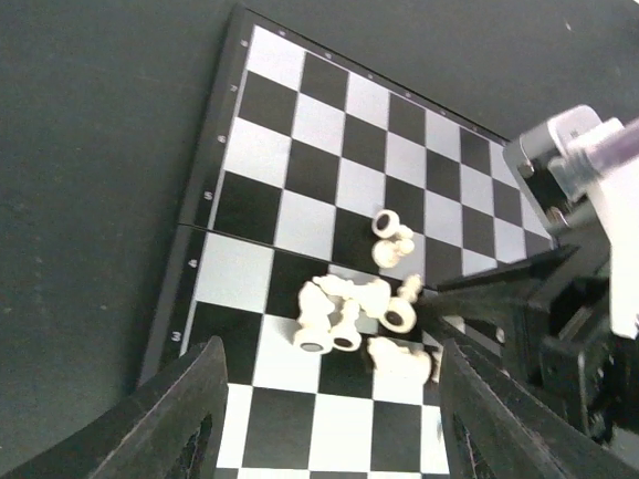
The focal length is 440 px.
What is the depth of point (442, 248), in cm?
26.9
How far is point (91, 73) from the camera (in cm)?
20.9
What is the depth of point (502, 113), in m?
0.379
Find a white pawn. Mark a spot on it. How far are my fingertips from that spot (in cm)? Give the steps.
Where the fingertips would meet: pixel (335, 367), depth ≈ 9.6 cm
White pawn: pixel (314, 339), depth ≈ 19.1 cm
Forward = object depth - fingertip depth = 19.1 - 9.6 = 9.5 cm
Right of the fingertips ≈ -0.9 cm
Down from the fingertips ≈ 2.1 cm
Distance = √(forward² + right² + down²) = √(9.5² + (-0.9)² + 2.1²) = 9.8 cm
